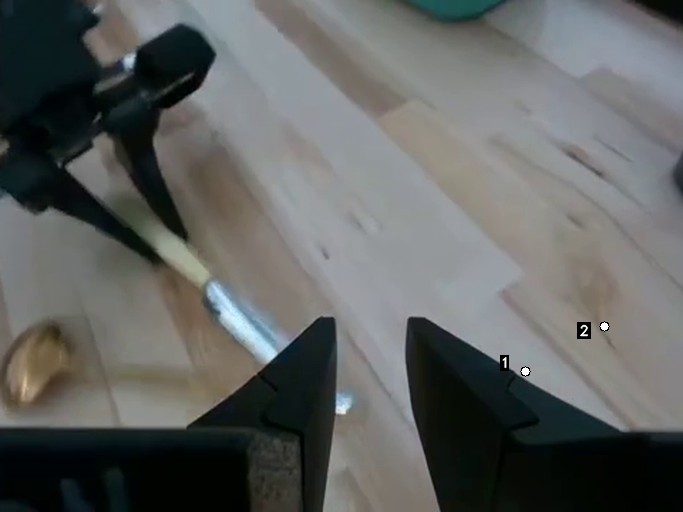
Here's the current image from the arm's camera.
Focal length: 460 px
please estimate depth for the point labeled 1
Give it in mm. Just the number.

223

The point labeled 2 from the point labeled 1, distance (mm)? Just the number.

46

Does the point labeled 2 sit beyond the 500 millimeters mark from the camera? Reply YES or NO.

NO

